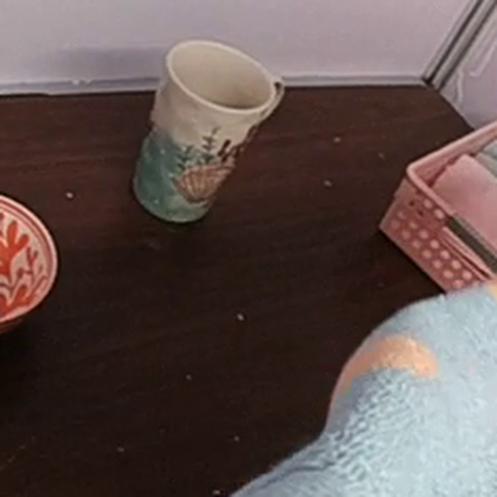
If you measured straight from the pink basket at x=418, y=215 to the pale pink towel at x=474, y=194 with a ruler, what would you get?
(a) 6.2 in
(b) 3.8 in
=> b
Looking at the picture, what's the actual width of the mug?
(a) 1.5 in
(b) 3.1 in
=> b
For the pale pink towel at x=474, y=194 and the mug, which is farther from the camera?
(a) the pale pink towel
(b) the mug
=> a
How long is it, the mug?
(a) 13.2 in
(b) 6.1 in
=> b
